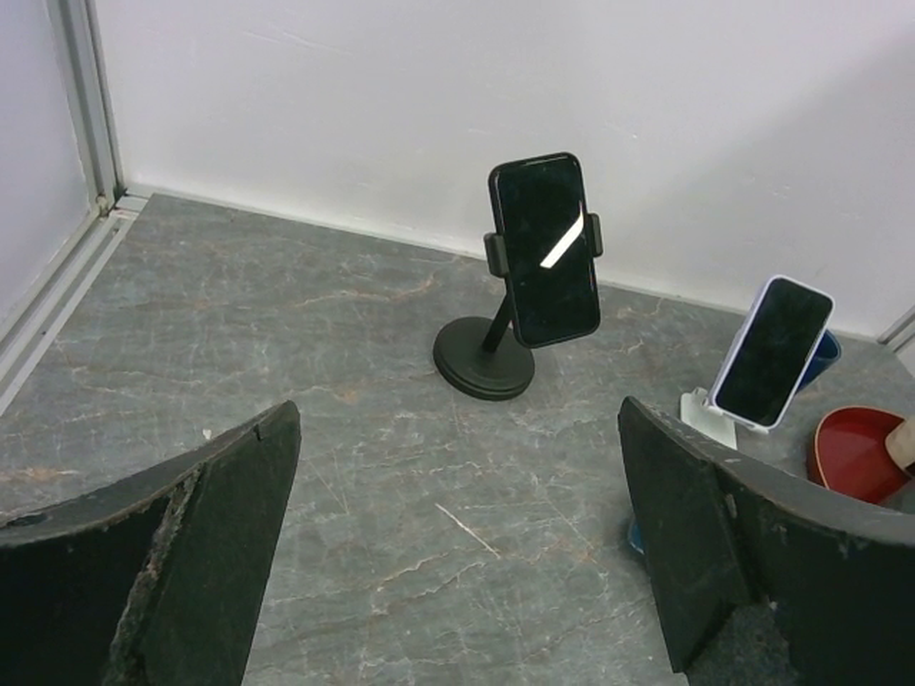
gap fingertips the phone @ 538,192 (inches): 12.7
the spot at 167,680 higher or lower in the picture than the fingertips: lower
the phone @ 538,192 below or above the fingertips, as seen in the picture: above
